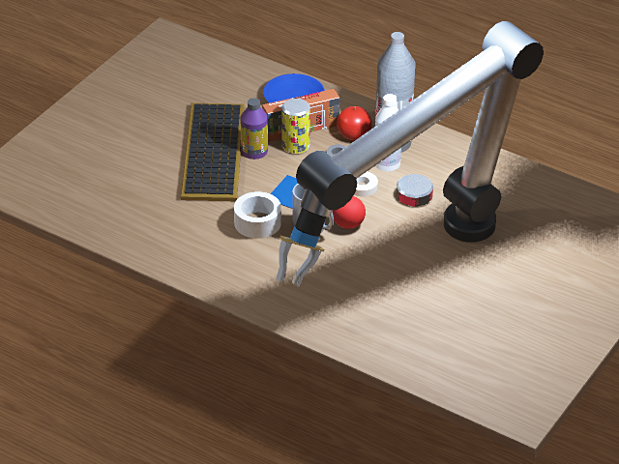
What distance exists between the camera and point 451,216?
465.0cm

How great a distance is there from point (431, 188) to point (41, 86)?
1.771 m

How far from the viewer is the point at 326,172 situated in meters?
4.293

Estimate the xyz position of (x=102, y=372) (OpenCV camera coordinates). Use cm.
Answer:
(-52.4, 35.6, 517.9)

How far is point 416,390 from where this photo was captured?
4277mm

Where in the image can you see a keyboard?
[213,153]

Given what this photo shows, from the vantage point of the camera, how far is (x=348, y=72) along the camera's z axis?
615.5 centimetres

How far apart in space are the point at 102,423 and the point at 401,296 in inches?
37.71

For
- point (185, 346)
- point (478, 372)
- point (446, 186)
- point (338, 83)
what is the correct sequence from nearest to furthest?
point (478, 372) < point (446, 186) < point (185, 346) < point (338, 83)

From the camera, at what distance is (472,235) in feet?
15.147

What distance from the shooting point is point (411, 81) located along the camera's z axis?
4.761 meters

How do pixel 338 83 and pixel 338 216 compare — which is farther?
pixel 338 83

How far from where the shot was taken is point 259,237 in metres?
4.638

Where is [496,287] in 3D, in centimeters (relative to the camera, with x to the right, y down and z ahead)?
(41.3, 12.3, 452.0)

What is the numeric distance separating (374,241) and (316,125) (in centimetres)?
42.5

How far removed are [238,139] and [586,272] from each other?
2.975 ft

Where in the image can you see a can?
[296,126]

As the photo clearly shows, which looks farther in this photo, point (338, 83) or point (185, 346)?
point (338, 83)

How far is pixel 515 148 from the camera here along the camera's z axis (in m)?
5.885
